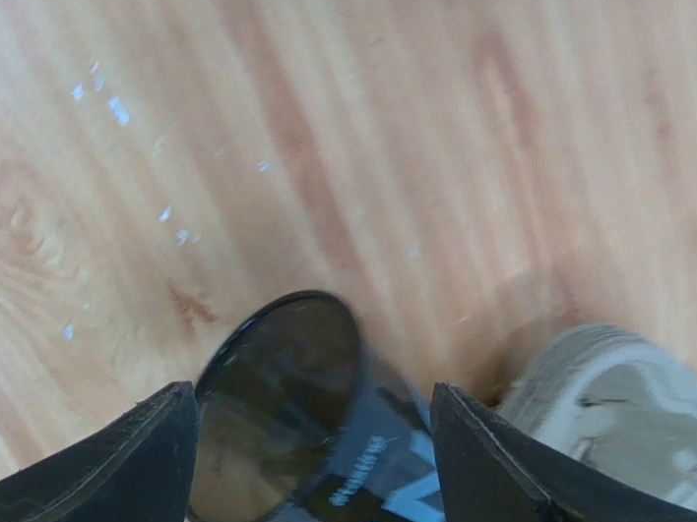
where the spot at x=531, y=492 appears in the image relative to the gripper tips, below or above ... below
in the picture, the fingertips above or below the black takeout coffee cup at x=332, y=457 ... above
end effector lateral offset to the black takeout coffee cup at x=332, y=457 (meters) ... 0.005 right
